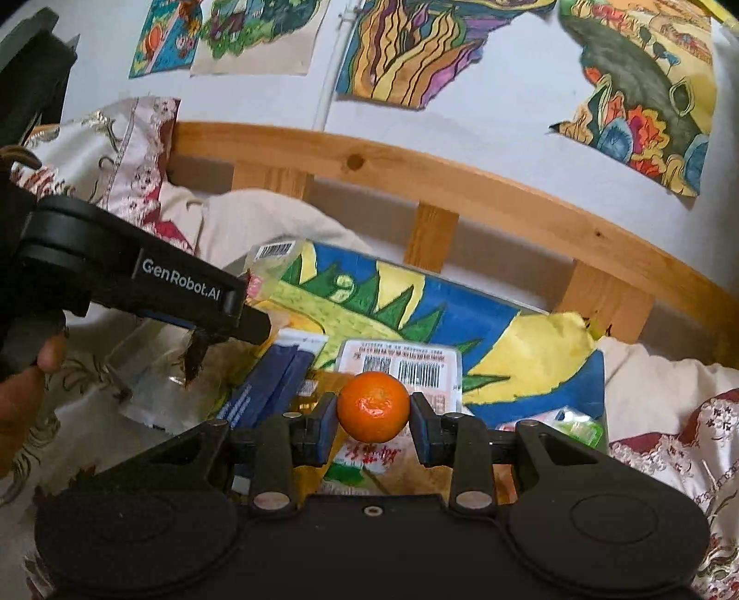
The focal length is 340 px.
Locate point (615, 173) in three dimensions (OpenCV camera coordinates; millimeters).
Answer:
(311, -186, 333)

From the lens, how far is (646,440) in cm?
21.2

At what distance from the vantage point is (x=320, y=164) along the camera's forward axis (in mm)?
385

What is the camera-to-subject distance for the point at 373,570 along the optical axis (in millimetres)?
40

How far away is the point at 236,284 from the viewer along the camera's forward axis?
0.383ft

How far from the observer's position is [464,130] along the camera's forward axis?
380 millimetres

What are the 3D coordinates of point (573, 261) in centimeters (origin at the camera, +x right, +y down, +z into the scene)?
(22.5, -6.3, 33.8)

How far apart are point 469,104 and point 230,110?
37.5cm

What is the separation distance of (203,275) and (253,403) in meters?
0.118

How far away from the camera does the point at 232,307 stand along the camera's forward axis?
0.384 feet

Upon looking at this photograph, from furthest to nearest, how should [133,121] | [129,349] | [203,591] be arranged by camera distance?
[133,121] > [129,349] > [203,591]

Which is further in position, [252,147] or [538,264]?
[252,147]

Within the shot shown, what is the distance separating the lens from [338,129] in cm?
42.7

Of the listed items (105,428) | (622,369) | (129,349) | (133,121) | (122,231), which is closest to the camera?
(122,231)

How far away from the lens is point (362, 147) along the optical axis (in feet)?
1.190

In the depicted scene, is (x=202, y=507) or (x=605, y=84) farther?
(x=605, y=84)

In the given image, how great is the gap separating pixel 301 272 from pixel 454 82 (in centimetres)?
31.1

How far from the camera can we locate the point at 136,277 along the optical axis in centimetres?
8.2

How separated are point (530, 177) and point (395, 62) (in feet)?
0.773

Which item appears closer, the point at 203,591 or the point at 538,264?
the point at 203,591

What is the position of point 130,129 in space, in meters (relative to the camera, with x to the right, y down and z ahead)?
(-0.320, -0.248, 0.319)

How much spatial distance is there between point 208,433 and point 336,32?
0.527 meters

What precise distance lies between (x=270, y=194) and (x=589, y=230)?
0.379m
